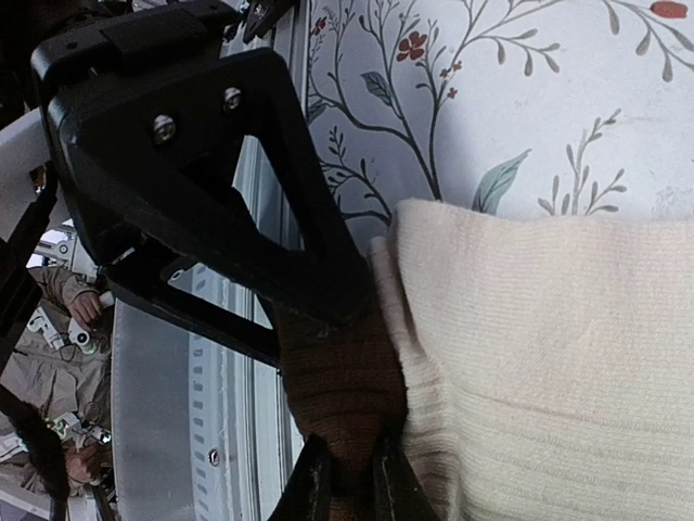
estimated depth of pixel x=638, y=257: 6.0 centimetres
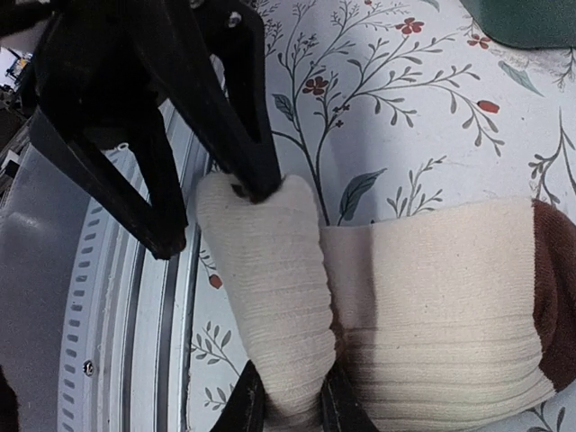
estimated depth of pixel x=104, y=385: 14.0 centimetres
